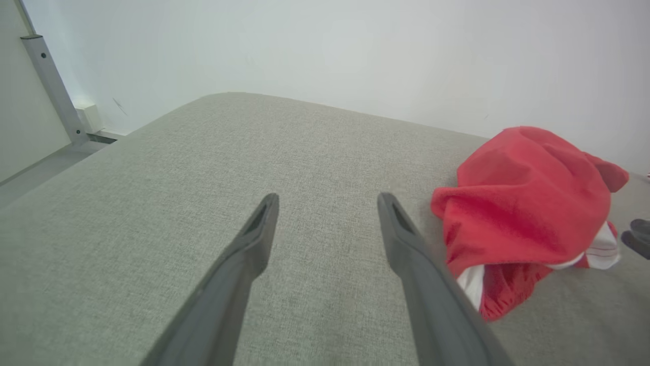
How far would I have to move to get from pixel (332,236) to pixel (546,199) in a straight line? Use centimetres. 15.0 centimetres
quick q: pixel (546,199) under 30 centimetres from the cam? yes
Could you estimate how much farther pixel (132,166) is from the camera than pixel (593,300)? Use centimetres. 7.2 centimetres
